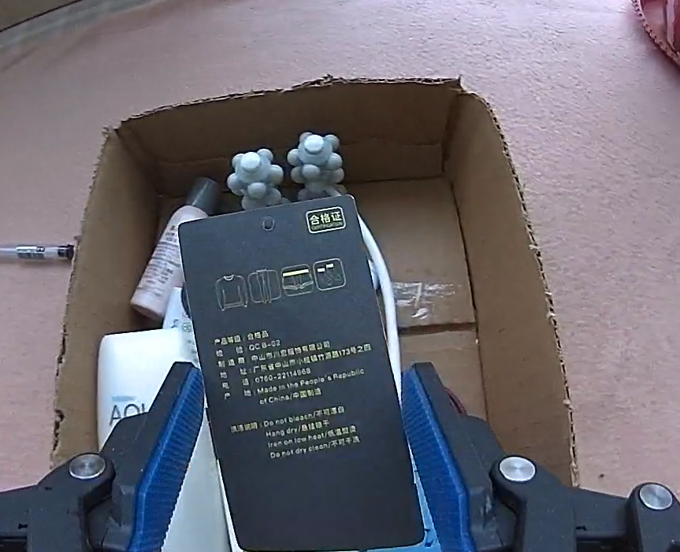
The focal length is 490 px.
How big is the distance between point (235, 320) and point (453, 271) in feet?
0.426

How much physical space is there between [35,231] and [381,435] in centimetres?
24.3

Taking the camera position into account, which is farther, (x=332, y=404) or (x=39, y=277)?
(x=39, y=277)

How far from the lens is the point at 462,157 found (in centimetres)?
22.0

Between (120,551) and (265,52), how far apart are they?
0.994 ft

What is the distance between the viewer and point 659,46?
11.44 inches

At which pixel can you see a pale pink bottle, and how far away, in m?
(161, 278), 0.204 m

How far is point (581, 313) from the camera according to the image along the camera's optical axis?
0.718 ft

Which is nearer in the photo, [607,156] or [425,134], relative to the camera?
[425,134]

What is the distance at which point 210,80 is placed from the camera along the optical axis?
0.944 ft

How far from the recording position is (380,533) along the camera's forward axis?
0.368 ft

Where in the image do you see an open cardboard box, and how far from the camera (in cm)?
(527, 254), 16.6 cm

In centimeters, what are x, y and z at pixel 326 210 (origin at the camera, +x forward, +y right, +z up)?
(12.6, -0.3, 1.7)

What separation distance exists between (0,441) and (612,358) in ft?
1.035

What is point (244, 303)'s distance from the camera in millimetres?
122

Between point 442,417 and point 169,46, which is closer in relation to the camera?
point 442,417

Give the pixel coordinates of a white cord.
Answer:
(389, 301)

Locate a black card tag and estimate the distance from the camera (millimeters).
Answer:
[299, 372], 119 millimeters

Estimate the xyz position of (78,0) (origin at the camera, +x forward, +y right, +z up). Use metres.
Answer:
(0.350, -0.239, 0.255)

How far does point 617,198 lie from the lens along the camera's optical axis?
0.242 metres

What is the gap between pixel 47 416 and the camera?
208 mm
